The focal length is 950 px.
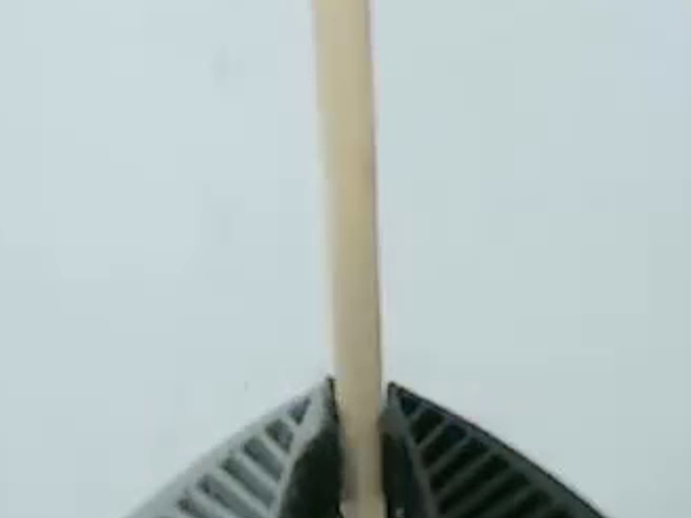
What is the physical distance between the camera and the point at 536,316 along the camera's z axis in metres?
0.363

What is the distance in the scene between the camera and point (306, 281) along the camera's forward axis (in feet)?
1.160

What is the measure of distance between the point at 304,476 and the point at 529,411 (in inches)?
11.32

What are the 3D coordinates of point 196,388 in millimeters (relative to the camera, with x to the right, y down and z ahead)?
(-56, 50, 372)

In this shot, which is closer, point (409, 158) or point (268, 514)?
point (268, 514)

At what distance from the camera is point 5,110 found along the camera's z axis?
0.323 m

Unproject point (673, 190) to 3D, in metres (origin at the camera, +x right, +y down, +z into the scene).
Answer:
(0.121, -0.025, 0.341)

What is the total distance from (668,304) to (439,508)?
28.4cm

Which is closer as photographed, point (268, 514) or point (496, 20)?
point (268, 514)

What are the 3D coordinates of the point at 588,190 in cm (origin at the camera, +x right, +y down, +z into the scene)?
(8.9, -2.5, 34.0)

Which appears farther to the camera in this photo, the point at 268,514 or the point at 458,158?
the point at 458,158

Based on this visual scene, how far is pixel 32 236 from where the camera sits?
34.3 centimetres

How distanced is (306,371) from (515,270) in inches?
3.52

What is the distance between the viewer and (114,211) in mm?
340

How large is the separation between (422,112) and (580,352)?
4.70 inches

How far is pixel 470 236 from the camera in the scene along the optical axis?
347mm

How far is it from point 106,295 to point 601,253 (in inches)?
7.20

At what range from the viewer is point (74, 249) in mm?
346

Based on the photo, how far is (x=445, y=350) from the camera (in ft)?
1.207

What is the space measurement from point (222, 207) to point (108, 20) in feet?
0.236

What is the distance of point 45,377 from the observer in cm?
36.8
